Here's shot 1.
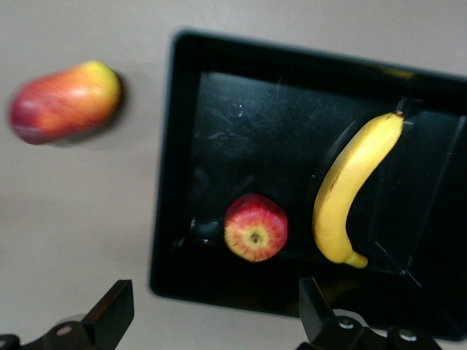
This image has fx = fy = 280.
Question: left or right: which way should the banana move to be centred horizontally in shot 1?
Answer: left

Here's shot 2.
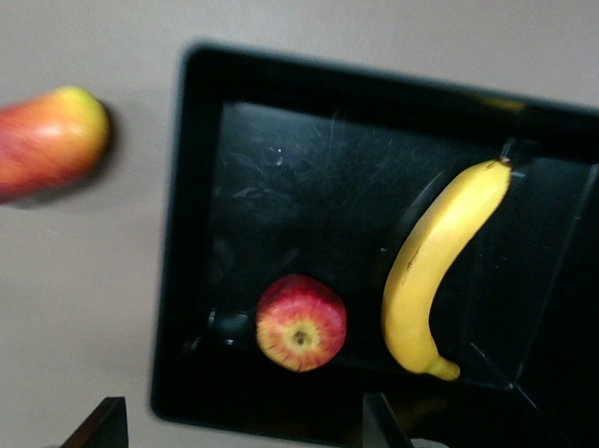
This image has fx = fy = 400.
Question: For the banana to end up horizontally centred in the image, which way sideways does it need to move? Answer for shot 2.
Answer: left

